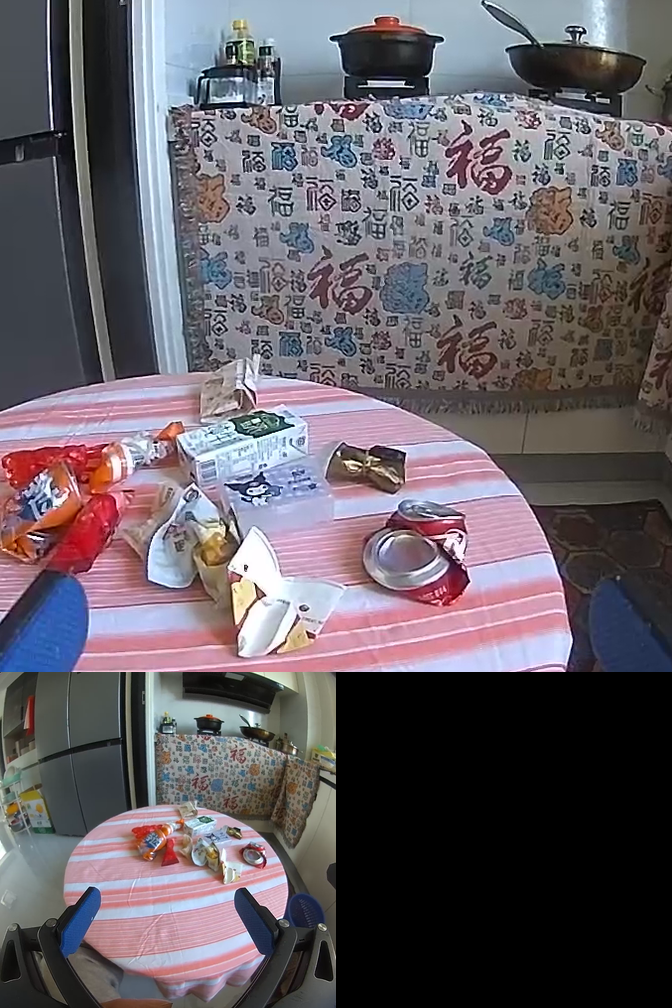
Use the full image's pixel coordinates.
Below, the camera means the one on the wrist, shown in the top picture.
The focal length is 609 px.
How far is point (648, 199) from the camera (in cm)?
100.1
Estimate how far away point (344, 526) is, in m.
0.488
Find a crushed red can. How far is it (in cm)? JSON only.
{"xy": [415, 555], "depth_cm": 42.2}
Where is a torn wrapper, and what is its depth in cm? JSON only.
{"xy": [279, 611], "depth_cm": 39.1}
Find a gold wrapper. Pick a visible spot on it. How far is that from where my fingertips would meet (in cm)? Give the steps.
Where the fingertips would meet: pixel (347, 559), depth ≈ 12.9 cm
Gold wrapper: pixel (367, 466), depth ≈ 53.9 cm
Ahead = object depth - fingertip depth = 53.9 - 12.9 = 41.0 cm
Right of the fingertips ≈ 2.2 cm
Down from the fingertips ≈ 3.1 cm
Total distance = √(ahead² + right² + down²) = √(41.0² + 2.2² + 3.1²) = 41.2 cm
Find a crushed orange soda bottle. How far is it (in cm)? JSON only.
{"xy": [113, 465], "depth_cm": 51.4}
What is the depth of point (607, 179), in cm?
98.8
